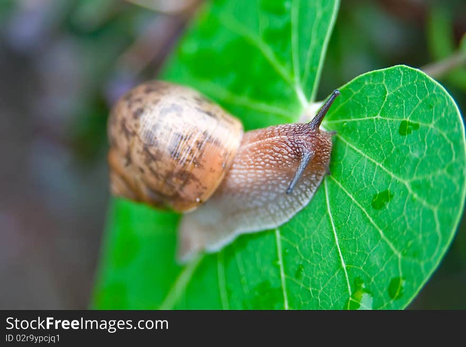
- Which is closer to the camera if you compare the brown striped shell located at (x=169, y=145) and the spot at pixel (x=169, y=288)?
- It looks like the brown striped shell located at (x=169, y=145) is nearer.
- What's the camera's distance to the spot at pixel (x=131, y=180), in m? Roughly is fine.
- 0.14 m.
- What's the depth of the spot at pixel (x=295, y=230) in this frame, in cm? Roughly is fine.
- About 12 cm from the camera.
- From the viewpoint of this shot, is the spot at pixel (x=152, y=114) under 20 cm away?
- Yep.
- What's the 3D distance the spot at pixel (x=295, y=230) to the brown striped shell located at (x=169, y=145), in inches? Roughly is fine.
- Somewhere around 1 in.
